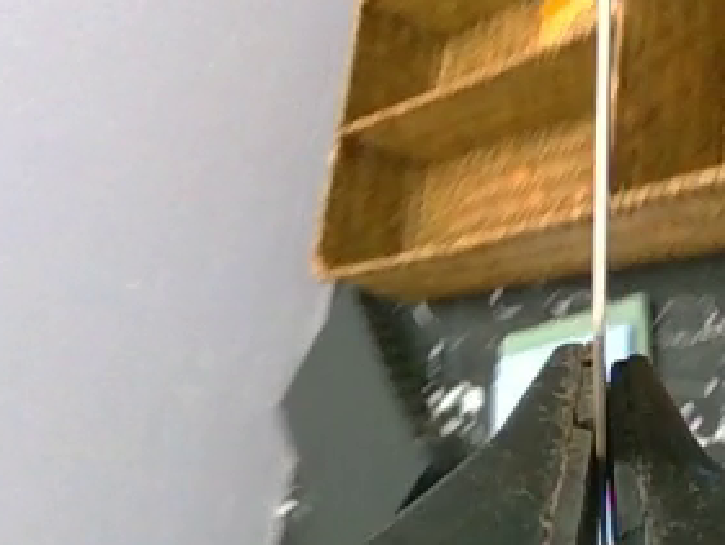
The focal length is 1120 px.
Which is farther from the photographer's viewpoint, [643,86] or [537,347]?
[537,347]

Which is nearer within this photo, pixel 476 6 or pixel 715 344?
pixel 715 344

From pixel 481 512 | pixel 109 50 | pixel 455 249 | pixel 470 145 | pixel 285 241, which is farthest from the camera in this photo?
pixel 285 241

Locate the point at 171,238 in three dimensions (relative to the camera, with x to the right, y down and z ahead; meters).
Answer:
(-0.108, -0.021, 0.707)

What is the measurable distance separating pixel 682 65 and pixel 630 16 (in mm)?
31

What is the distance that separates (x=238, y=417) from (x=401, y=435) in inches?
6.81

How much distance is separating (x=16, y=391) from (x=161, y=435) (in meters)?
0.09

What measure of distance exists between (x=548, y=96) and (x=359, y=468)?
225mm

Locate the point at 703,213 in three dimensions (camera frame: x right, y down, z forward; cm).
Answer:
(12.5, -2.2, 39.7)

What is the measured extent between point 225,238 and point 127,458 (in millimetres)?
140

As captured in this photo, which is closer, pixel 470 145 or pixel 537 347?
pixel 537 347

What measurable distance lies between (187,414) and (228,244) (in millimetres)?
106

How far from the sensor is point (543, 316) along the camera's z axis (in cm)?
53.8

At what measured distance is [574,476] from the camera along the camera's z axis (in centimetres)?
9.5

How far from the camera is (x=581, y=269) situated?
511 mm

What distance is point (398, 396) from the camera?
0.60m

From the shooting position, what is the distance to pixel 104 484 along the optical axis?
2.280ft

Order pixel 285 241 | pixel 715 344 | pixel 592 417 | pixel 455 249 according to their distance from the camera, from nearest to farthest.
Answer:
1. pixel 592 417
2. pixel 715 344
3. pixel 455 249
4. pixel 285 241

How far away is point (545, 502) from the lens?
0.291 feet

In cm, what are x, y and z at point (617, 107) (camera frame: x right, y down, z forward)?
(10.0, -6.5, 42.6)

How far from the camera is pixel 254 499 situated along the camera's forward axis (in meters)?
0.74

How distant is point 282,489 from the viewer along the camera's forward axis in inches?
29.41

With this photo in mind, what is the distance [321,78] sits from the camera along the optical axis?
0.75 metres
